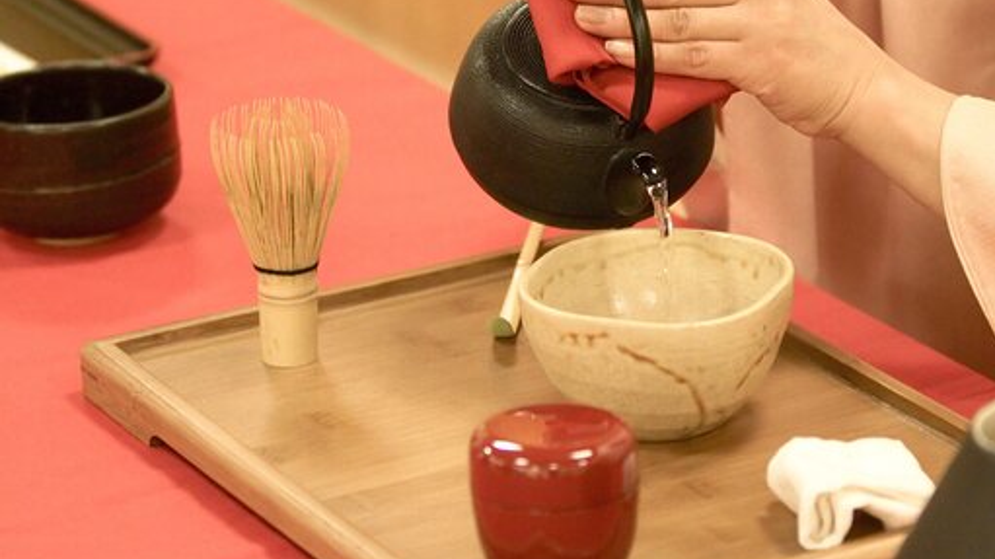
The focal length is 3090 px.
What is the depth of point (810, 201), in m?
1.769
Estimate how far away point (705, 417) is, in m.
1.322
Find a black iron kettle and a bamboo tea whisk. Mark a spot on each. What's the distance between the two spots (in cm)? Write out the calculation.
Black iron kettle: pixel (569, 127), depth ~ 138.5 cm
Bamboo tea whisk: pixel (283, 209), depth ~ 139.5 cm
Difference across the image ~ 13.4 cm
Depth difference = 139.5 - 138.5 = 1.0 cm
Total distance = sqrt(difference across the image**2 + depth difference**2) = sqrt(13.4**2 + 1.0**2) = 13.4 cm
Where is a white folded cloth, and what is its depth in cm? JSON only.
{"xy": [846, 485], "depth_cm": 124.6}
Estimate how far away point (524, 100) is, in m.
1.400
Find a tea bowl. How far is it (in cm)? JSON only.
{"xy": [659, 324], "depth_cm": 129.7}
